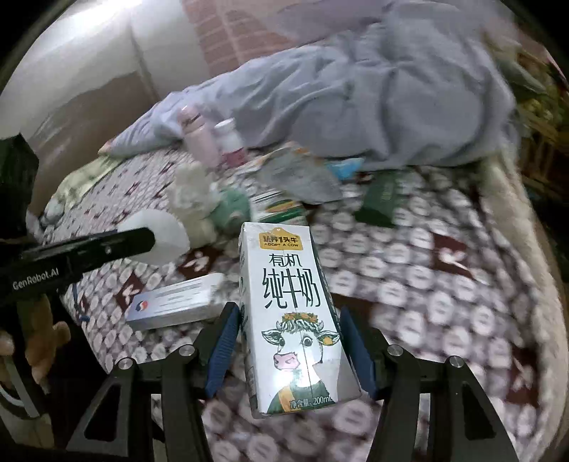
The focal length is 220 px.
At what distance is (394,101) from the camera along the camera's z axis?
0.206 m

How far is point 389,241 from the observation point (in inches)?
8.75

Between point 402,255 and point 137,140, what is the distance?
1164 millimetres

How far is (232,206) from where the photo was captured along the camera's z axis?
10.81 inches

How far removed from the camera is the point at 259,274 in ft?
0.367

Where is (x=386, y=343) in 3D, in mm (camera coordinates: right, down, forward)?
(43, 39, 80)

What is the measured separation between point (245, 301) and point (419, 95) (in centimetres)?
29.4

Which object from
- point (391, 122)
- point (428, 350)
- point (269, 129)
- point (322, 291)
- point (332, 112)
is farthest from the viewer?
point (269, 129)

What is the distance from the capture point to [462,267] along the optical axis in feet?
0.566

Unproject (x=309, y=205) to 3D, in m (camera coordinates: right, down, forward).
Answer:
(0.032, -0.062, 0.290)

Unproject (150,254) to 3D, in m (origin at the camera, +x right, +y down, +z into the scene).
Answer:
(-0.101, 0.002, 0.142)

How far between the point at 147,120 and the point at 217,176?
0.803 meters

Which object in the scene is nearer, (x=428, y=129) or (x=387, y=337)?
(x=387, y=337)

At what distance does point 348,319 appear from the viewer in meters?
0.100

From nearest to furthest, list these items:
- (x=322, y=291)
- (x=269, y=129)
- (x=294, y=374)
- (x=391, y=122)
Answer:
(x=294, y=374) → (x=322, y=291) → (x=391, y=122) → (x=269, y=129)

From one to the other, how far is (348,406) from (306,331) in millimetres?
87

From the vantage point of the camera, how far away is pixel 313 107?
0.276 meters

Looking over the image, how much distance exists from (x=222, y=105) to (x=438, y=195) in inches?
19.98

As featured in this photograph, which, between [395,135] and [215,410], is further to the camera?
[395,135]

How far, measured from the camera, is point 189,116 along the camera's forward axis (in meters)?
0.372

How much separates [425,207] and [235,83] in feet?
1.582

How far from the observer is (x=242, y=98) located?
382 millimetres

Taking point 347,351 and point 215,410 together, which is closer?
point 347,351
